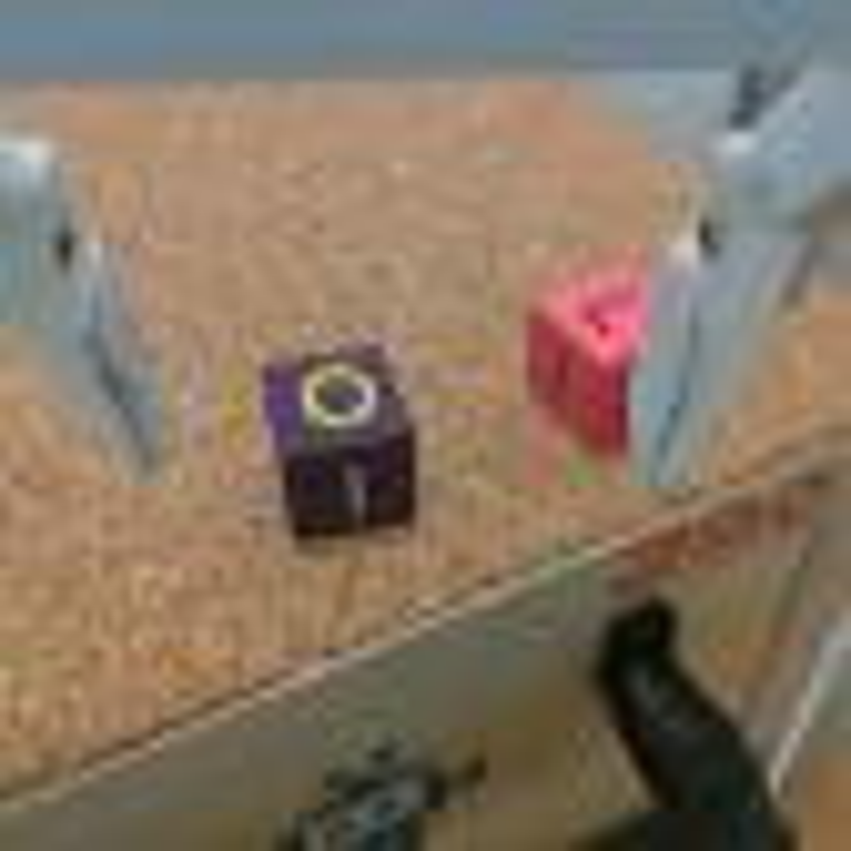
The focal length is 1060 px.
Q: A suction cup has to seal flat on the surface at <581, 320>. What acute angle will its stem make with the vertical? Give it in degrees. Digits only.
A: 3
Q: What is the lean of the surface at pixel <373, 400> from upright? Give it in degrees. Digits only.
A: 88
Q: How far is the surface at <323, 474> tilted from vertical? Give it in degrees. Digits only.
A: 2
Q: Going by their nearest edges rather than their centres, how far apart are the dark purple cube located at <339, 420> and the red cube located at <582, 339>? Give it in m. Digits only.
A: 0.046
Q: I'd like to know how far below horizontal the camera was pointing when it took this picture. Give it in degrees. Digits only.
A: 45
